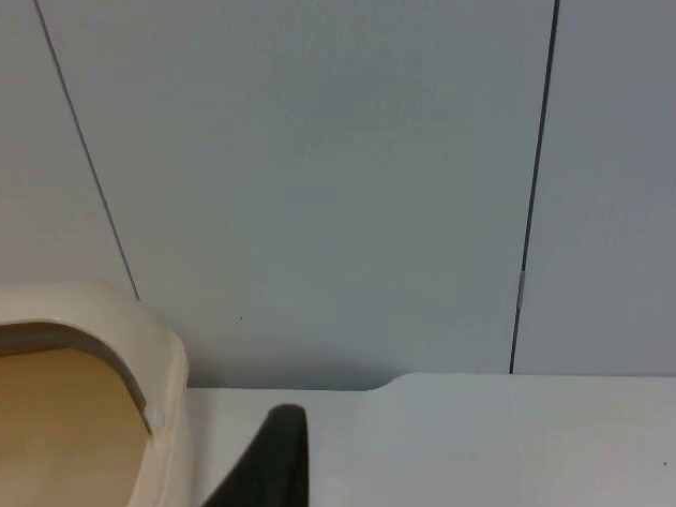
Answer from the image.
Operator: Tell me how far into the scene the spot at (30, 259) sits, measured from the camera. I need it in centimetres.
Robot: roughly 68.0 centimetres
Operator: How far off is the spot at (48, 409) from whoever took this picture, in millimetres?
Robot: roughly 619 millimetres
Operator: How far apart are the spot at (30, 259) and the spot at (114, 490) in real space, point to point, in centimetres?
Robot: roughly 25.0 centimetres
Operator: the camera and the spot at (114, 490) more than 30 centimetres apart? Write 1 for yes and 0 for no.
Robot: 1
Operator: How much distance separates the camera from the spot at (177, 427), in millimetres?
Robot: roughly 538 millimetres
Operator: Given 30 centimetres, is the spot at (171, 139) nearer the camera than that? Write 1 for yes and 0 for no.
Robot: 0
